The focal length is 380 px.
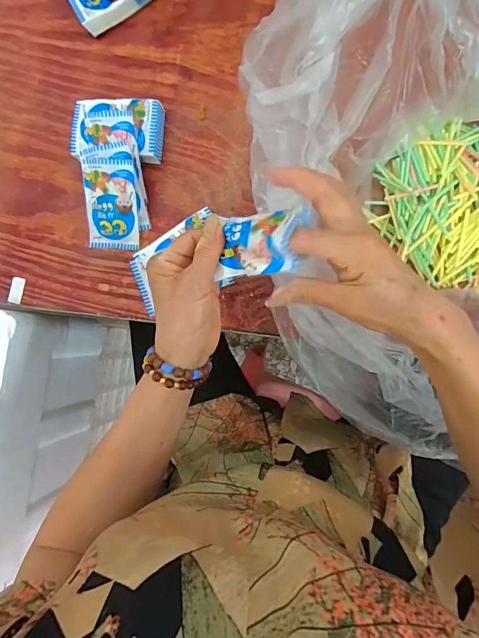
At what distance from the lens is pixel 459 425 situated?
0.302 m

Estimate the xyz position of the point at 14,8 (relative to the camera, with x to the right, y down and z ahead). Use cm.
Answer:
(-31.0, -42.9, 51.0)

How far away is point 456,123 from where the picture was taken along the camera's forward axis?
1.322 ft

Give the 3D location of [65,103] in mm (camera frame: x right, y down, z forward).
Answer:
(-230, -287, 497)

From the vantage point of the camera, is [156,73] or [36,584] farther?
[156,73]

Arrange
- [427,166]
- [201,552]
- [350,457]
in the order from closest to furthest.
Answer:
[201,552]
[427,166]
[350,457]

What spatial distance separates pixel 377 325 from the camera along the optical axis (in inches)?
10.80

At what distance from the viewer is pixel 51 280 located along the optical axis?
1.597ft

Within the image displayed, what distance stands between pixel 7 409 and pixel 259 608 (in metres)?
0.396

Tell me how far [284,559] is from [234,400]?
0.313m

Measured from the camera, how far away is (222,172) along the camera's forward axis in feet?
1.486

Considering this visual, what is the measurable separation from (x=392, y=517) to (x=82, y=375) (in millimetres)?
484

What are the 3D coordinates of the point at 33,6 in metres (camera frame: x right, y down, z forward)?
(-0.280, -0.425, 0.502)

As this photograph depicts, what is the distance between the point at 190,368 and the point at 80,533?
0.525 feet

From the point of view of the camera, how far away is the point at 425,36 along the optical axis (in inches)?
12.50

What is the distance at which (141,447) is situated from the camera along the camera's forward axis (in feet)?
1.092

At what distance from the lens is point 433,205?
0.394 meters

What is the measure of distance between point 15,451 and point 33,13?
22.85 inches

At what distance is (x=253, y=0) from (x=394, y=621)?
0.607 meters

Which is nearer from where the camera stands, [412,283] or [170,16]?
[412,283]

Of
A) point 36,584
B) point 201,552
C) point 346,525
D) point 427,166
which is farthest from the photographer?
point 427,166

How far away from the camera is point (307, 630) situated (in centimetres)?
20.0
